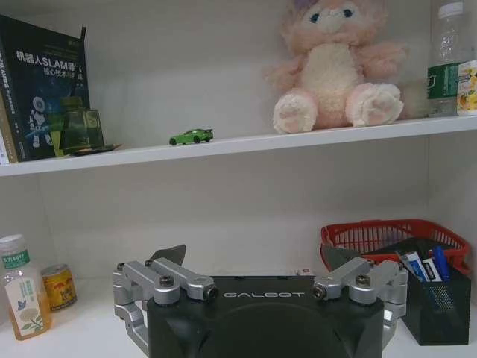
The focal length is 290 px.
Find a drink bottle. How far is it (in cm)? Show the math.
Location: (22, 294)
Edge pixels: (13, 235), (35, 335)
Apparent span = √((35 − 13)² + (335 − 235)²) = 102 px
Real span ≈ 20.7 cm
Distance = focal length × real span ÷ apparent span = 290 × 20.7 ÷ 102 = 58.9 cm
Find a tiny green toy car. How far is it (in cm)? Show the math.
Location: (191, 136)
Edge pixels: (170, 139), (213, 134)
Apparent span = √((213 − 170)² + (139 − 134)²) = 43 px
Real span ≈ 7.8 cm
Distance = focal length × real span ÷ apparent span = 290 × 7.8 ÷ 43 = 52.6 cm
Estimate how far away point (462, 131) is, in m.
0.53
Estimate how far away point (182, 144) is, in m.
0.51
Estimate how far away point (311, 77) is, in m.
0.53
